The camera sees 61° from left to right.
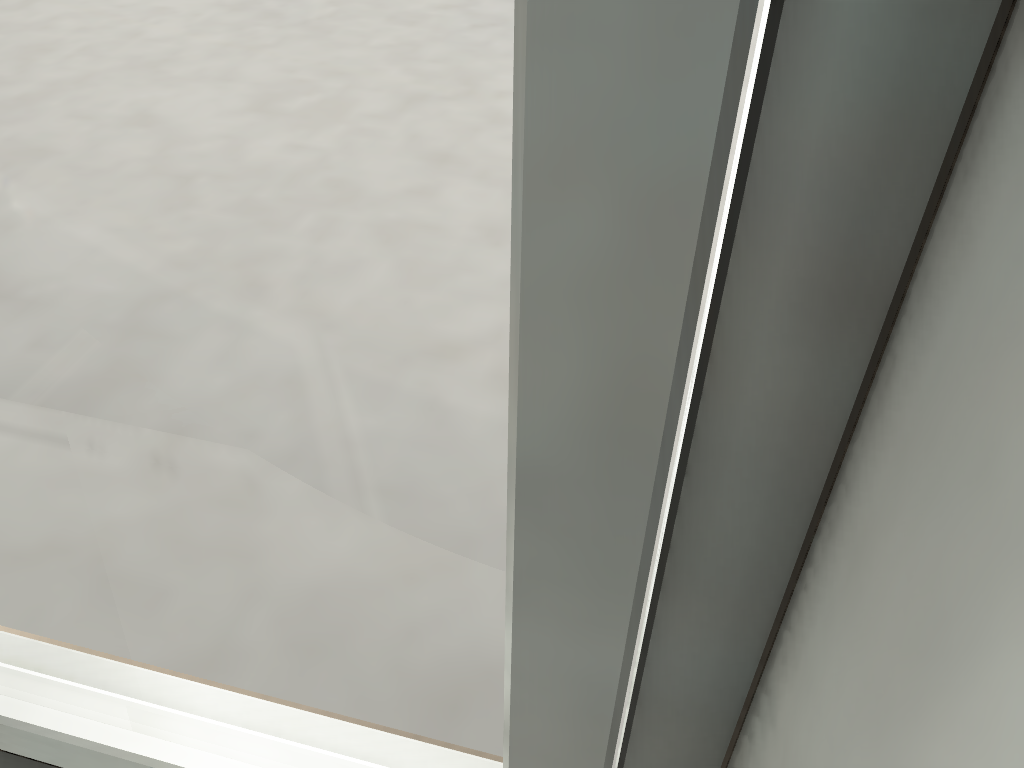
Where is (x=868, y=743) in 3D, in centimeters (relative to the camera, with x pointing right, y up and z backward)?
(8.3, -8.3, -20.2)

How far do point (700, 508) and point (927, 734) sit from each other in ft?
0.507

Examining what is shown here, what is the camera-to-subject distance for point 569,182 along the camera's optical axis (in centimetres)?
22.5

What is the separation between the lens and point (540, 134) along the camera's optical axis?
0.717ft

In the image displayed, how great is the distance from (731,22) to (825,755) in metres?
0.192

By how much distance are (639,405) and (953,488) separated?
0.106 metres

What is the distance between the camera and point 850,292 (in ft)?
0.810

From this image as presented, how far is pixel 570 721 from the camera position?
400mm

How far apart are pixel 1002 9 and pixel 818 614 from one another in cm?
18.1

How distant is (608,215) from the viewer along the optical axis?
22.8cm

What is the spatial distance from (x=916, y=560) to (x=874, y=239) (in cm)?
9.0

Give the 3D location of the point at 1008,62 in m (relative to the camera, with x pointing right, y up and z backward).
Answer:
(0.108, 0.070, -0.190)

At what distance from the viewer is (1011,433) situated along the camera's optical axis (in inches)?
5.95

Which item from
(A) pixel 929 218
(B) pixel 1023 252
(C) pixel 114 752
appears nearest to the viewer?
(B) pixel 1023 252

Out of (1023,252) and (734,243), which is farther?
(734,243)

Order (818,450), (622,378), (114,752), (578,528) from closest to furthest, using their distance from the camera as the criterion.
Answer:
1. (622,378)
2. (818,450)
3. (578,528)
4. (114,752)

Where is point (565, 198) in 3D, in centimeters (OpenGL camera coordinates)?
(1.4, 4.9, -22.8)

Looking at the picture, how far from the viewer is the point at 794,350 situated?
26.4 cm

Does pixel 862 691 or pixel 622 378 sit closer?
pixel 862 691

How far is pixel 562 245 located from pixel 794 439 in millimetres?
108

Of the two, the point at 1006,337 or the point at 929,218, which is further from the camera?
the point at 929,218

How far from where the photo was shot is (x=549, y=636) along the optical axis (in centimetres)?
36.0

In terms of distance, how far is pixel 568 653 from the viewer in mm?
364
